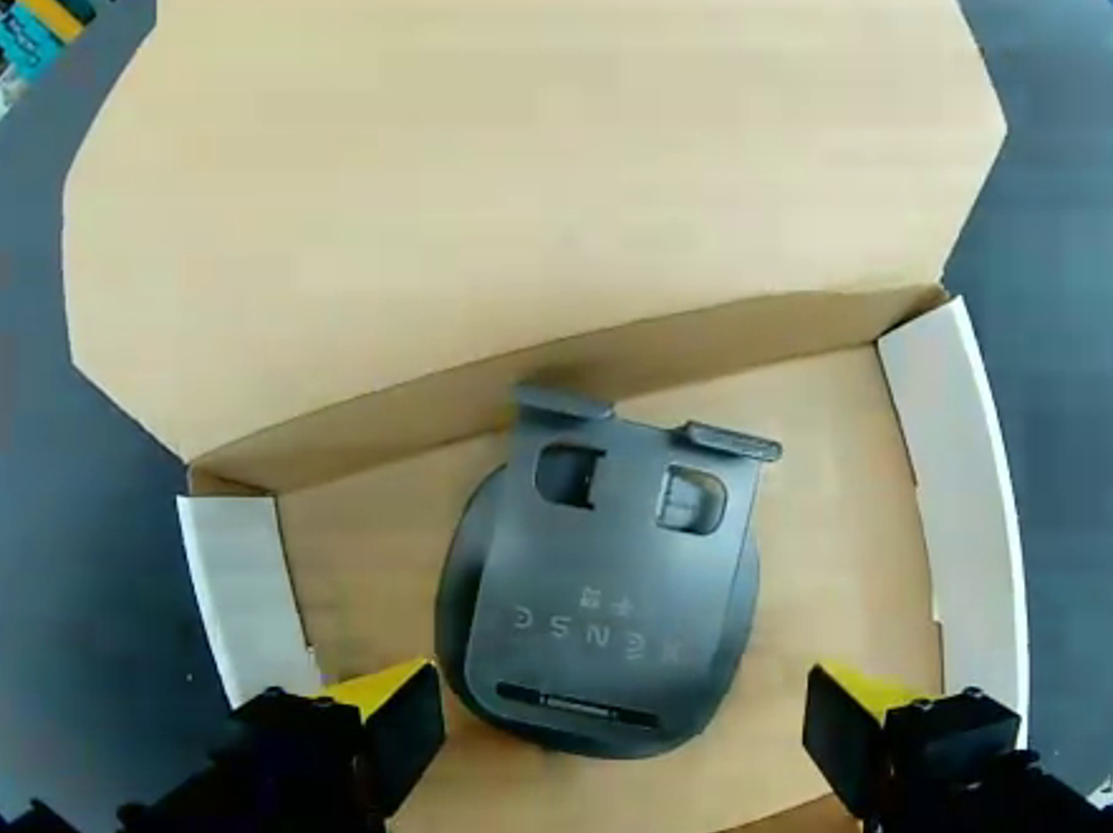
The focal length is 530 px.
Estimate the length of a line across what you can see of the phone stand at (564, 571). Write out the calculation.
Physical span ≈ 7.9 cm
Endpoints: (453, 547), (754, 614)
Apparent span = sqrt((754 - 453)^2 + (614 - 547)^2) = 308 px
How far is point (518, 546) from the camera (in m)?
0.115
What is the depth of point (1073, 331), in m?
0.147
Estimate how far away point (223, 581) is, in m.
0.105
